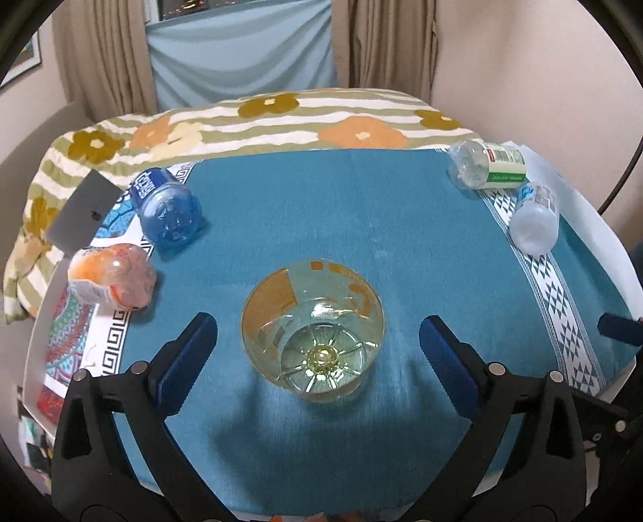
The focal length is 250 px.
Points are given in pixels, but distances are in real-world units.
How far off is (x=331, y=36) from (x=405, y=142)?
85.6 cm

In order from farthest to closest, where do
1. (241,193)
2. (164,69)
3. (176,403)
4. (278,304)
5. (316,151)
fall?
(164,69) > (316,151) > (241,193) > (278,304) > (176,403)

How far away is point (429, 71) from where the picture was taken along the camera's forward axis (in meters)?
1.010

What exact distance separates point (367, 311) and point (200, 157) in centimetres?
75.6

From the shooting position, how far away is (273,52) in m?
1.044

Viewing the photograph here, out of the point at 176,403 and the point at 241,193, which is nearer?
the point at 176,403

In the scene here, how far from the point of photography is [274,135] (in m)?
0.723

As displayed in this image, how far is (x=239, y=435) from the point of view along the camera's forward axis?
11.9 cm

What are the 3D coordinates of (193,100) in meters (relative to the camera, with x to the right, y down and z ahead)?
(-0.751, -0.863, 1.150)

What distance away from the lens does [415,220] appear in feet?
0.770

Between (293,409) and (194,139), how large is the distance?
888mm

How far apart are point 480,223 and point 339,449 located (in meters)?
0.252

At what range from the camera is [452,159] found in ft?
0.926

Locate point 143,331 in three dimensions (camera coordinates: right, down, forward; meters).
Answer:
(-0.150, 0.073, 0.163)

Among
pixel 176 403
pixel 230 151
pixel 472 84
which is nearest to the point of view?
pixel 176 403

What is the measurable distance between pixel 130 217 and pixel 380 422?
0.348m

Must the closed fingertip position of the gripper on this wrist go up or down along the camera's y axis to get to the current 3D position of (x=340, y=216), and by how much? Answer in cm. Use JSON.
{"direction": "up", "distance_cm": 6.3}

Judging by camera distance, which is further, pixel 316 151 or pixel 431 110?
pixel 431 110

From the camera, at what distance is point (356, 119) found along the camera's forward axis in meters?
0.780

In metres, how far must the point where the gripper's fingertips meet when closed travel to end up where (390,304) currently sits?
0.073

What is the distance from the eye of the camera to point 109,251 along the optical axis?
146 mm

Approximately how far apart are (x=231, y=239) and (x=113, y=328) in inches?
5.94

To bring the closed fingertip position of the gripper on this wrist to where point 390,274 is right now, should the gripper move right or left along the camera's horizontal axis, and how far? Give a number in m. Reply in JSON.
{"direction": "right", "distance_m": 0.058}

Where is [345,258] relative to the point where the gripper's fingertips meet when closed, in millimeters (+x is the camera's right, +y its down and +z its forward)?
(21, -24, 77)

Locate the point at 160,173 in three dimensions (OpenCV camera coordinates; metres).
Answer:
(-0.165, -0.075, 0.212)

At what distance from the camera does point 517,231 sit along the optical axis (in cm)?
19.7

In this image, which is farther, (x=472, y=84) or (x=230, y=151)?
(x=472, y=84)
